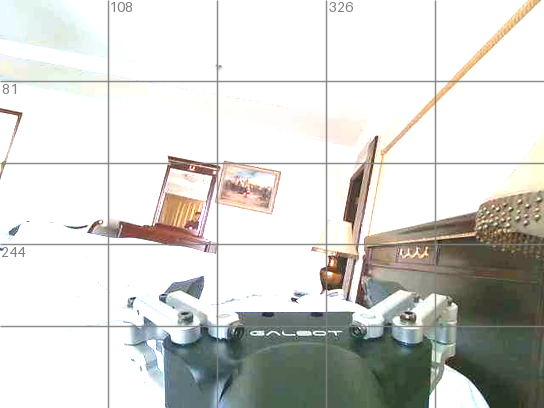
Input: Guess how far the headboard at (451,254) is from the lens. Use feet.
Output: The headboard at (451,254) has a depth from the camera of 4.1 feet.
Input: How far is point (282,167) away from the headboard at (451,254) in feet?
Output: Taking depth into account, point (282,167) and the headboard at (451,254) are 10.9 feet apart.
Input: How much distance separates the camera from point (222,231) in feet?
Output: The distance between the lens and point (222,231) is 14.4 feet.
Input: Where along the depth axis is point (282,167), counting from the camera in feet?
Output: The depth of point (282,167) is 14.6 feet.
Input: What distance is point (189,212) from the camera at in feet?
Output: In this image, the depth of point (189,212) is roughly 14.5 feet.
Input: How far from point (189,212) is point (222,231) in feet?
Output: The distance separating point (222,231) and point (189,212) is roughly 1.7 feet.
